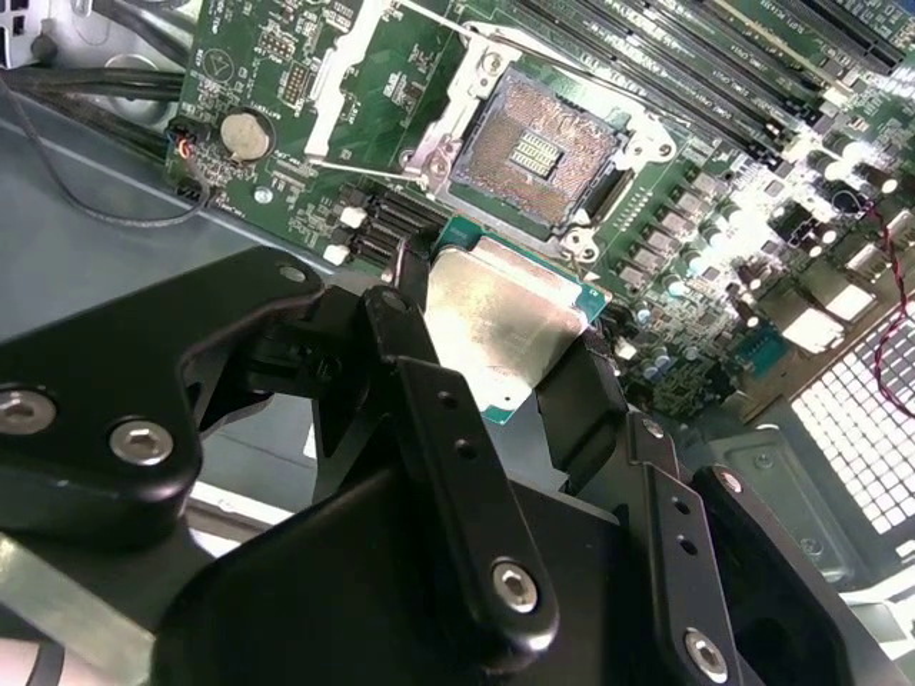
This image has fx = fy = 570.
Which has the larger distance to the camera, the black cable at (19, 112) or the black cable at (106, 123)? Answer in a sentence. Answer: My answer is the black cable at (106, 123).
